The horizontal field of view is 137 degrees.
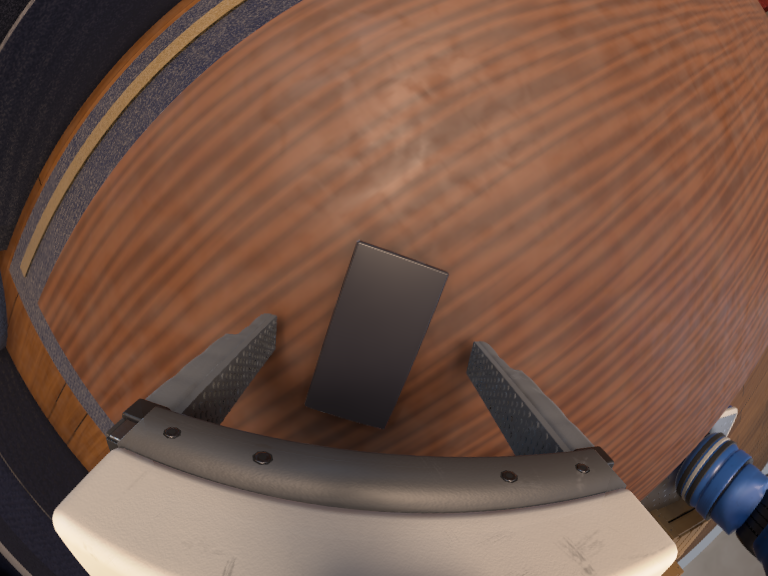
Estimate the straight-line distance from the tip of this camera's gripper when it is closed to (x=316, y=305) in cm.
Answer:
5.1

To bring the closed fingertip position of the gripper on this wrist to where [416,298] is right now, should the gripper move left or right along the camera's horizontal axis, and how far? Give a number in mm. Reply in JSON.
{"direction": "right", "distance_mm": 28}

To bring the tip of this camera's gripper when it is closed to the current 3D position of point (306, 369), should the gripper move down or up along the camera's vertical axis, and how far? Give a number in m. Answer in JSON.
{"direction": "down", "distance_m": 0.023}

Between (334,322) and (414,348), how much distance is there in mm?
58

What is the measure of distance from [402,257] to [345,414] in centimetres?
12.4

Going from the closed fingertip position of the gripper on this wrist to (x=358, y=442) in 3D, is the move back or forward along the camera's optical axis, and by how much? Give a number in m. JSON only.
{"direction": "forward", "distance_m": 0.041}

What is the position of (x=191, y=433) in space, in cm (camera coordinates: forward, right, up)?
(6.3, -4.7, -3.5)

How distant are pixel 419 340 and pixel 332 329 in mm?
60

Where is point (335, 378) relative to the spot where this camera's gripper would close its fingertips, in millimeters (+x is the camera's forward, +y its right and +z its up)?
(18, -28, -27)

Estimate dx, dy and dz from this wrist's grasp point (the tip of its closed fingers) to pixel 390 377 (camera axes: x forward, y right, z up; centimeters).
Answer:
(1.9, 1.1, -2.6)

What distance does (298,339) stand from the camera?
8.91 inches

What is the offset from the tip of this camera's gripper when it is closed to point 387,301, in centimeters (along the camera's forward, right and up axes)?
(0.8, 0.9, 2.9)

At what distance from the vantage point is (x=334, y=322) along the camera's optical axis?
21.4 cm

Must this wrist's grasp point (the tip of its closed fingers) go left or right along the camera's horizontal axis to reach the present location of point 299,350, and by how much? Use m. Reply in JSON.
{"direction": "left", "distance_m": 0.056}

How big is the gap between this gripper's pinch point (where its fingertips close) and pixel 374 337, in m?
0.01

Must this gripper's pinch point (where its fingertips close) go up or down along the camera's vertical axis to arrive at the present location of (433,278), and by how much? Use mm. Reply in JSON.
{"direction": "up", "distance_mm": 44}

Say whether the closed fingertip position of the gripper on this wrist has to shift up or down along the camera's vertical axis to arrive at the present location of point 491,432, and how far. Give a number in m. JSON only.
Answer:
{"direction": "down", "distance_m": 0.087}

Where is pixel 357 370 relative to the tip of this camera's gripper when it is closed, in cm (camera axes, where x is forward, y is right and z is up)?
(1.7, -1.2, -2.0)

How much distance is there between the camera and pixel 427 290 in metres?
0.21

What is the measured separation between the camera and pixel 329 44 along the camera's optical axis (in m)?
0.18
